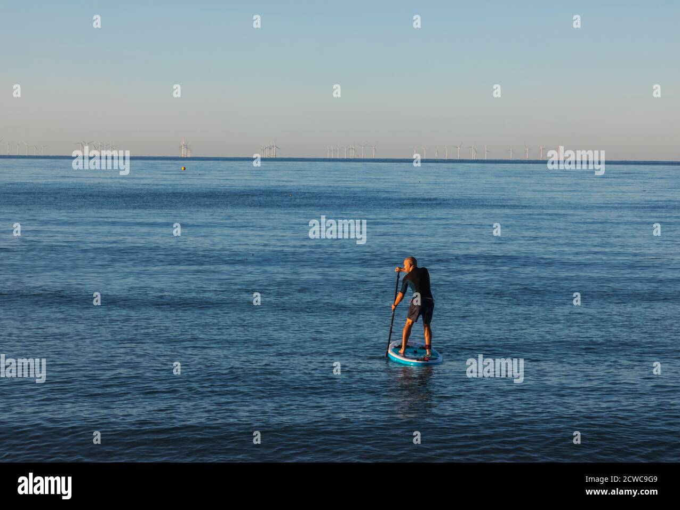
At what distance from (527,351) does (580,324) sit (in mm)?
5196

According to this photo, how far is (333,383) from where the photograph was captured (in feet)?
66.0

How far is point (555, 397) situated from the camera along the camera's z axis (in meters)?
19.1

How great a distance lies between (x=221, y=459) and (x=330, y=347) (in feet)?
30.4

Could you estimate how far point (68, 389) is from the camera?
19.6 meters

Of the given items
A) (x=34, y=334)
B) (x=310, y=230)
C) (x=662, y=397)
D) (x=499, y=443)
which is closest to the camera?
(x=499, y=443)

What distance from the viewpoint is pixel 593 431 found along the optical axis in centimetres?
1680

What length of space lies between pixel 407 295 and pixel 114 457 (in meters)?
19.6

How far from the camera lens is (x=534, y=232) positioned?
6593 centimetres

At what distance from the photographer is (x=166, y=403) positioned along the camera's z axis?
1839cm

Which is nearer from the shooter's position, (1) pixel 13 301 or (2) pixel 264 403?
(2) pixel 264 403

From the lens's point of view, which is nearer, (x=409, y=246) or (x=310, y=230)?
(x=409, y=246)

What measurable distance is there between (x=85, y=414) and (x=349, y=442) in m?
6.57

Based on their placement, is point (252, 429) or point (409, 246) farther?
point (409, 246)

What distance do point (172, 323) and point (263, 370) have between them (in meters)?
7.60

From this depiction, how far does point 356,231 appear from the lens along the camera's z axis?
66.5 meters

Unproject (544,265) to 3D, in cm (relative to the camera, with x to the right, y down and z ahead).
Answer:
(1246, 64, 4445)

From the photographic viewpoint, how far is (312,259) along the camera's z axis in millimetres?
47432

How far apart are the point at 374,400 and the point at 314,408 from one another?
1641mm

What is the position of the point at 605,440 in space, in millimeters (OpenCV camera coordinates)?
(5947, 4150, 16317)

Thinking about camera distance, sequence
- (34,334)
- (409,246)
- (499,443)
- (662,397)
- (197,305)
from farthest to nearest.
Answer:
(409,246)
(197,305)
(34,334)
(662,397)
(499,443)
